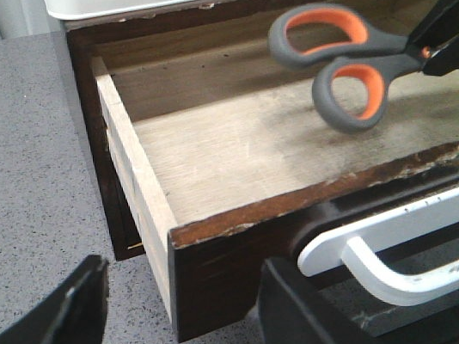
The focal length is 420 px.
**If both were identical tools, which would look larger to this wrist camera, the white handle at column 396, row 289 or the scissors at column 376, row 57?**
The white handle.

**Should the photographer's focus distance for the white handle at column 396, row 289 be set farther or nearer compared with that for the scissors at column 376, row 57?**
Nearer.

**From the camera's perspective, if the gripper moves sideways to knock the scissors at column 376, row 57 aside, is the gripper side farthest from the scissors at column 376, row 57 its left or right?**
Left.

